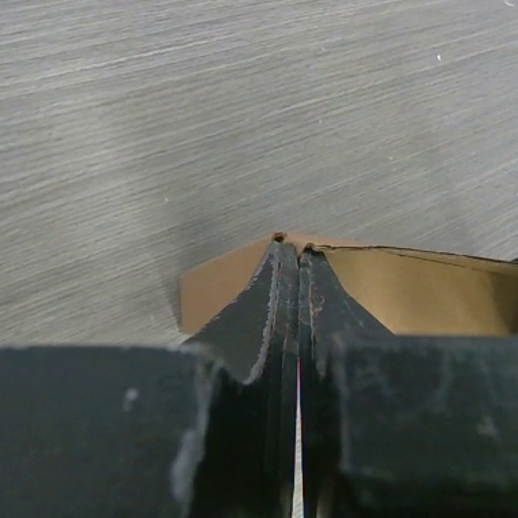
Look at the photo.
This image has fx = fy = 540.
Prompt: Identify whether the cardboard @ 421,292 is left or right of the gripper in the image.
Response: Easy: right.

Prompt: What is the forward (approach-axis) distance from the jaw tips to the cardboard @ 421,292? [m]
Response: 0.005 metres or so.

